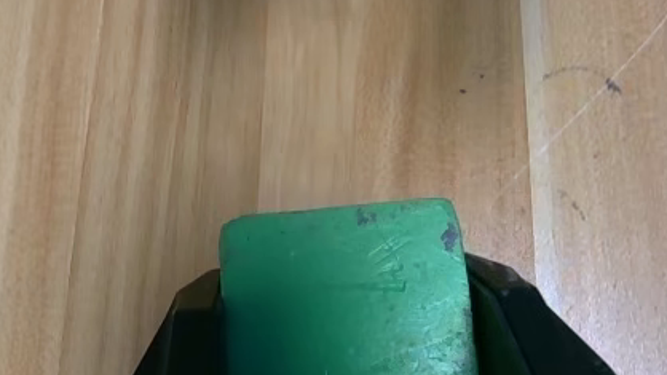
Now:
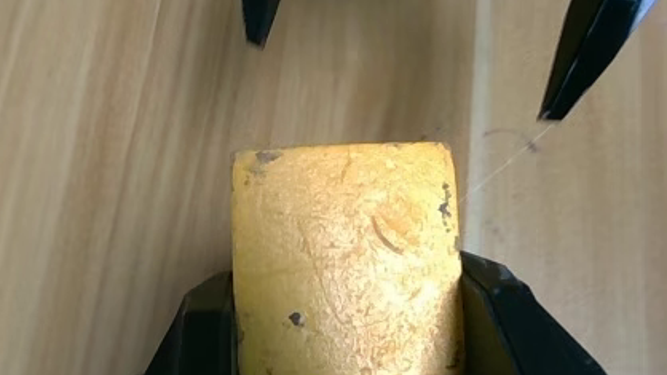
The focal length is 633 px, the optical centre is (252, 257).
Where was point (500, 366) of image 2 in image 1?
on the gripper
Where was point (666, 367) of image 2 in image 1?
out of view
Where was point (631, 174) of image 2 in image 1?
out of view
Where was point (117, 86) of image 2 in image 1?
[64, 76]
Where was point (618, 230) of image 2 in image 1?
out of view
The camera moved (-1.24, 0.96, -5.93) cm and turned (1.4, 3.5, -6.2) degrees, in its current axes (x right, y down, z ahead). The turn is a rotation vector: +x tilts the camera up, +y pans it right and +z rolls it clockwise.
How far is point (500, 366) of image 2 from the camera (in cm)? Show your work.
Match in image 1: it moves with the camera, so can't triangulate
Depth by eye ≈ 9.2 cm
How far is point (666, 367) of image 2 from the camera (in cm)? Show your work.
Match in image 1: out of view, so can't triangulate
Depth by eye ≈ 23.3 cm
